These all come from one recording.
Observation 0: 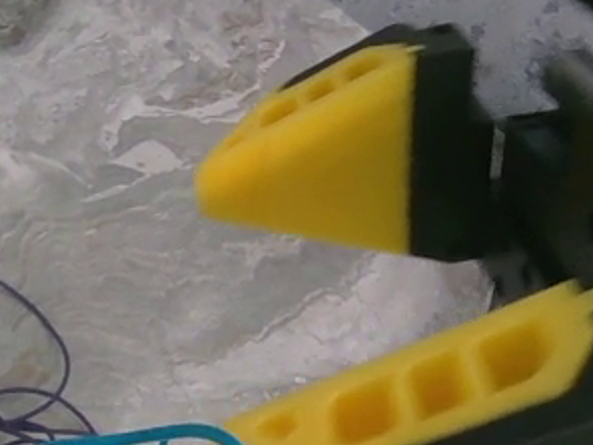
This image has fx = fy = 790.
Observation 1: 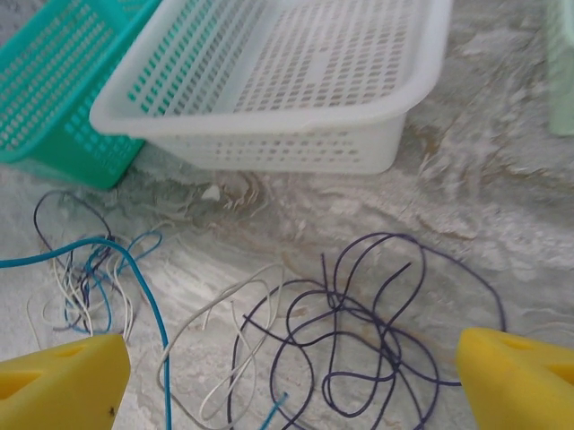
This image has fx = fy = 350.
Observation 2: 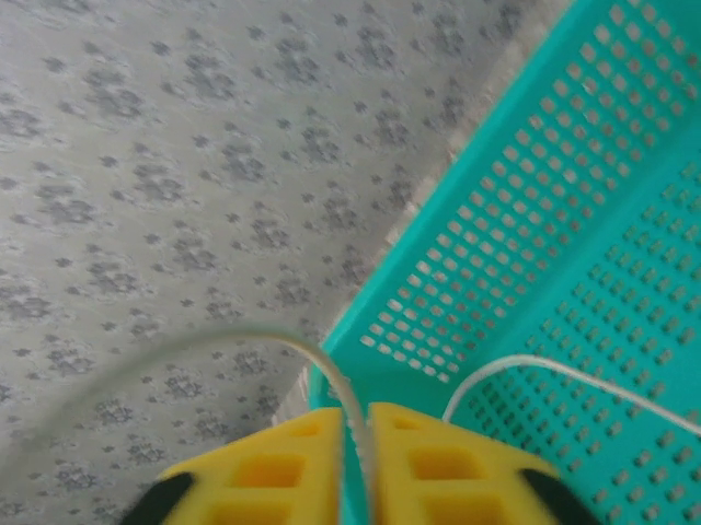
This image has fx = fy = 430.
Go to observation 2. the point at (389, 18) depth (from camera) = 44.0 cm
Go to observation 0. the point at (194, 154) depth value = 40.1 cm
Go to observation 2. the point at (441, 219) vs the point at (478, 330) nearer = the point at (441, 219)
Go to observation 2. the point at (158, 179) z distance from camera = 42.5 cm
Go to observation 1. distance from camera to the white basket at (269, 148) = 25.8 cm
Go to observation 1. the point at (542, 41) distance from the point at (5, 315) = 56.0 cm
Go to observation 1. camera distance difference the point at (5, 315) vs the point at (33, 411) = 28.9 cm
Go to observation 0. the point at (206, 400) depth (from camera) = 31.9 cm
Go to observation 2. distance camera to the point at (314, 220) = 50.8 cm
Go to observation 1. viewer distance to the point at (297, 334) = 23.8 cm
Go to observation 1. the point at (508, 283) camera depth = 20.9 cm
